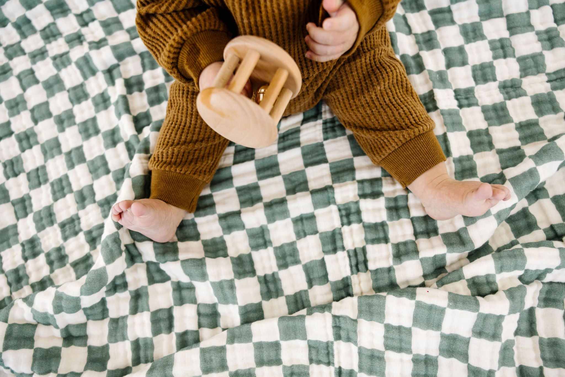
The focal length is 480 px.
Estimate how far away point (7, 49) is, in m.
0.671
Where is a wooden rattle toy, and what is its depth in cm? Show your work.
Position in the image: (241, 107)
Endpoints: (229, 138), (272, 42)
Apparent size = √((272 - 229)² + (138 - 42)²) = 105 px
Real size ≈ 8.2 cm
Distance from the camera = focal length · real size / apparent size = 480 · 8.2 / 105 = 37.5 cm
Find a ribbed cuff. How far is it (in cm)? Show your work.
Position in the image: (413, 158)
Endpoints: (389, 172), (439, 143)
Apparent size = √((439 - 389)² + (172 - 143)²) = 58 px
Real size ≈ 6.4 cm
Distance from the camera = focal length · real size / apparent size = 480 · 6.4 / 58 = 53.0 cm
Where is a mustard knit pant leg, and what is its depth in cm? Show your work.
Position in the image: (383, 110)
Endpoints: (354, 52), (417, 175)
Apparent size = √((417 - 354)² + (175 - 52)²) = 138 px
Real size ≈ 15.4 cm
Distance from the camera = focal length · real size / apparent size = 480 · 15.4 / 138 = 53.6 cm
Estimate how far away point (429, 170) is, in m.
0.530
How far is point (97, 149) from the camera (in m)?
0.629
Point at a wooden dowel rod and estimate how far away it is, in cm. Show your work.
Position in the image: (244, 71)
Endpoints: (232, 91), (255, 51)
Apparent size = √((255 - 232)² + (91 - 51)²) = 46 px
Real size ≈ 3.5 cm
Distance from the camera = focal length · real size / apparent size = 480 · 3.5 / 46 = 36.5 cm
